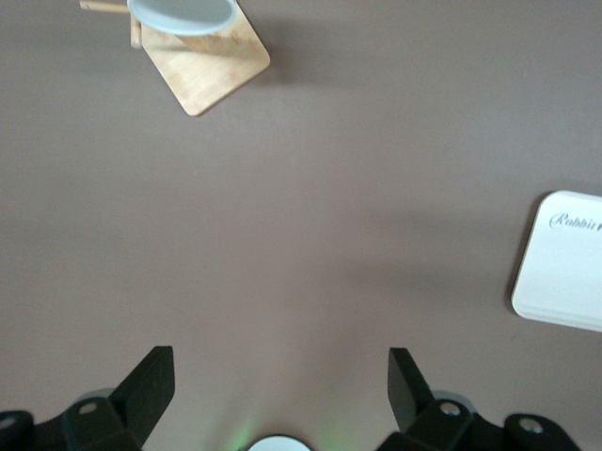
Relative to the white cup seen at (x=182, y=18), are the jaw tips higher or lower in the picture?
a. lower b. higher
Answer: a
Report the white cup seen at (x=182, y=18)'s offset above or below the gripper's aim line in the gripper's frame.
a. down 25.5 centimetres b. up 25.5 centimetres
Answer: b
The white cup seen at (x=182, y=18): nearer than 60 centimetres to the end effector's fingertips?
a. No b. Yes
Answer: b
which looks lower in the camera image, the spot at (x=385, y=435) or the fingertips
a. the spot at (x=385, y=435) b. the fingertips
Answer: a
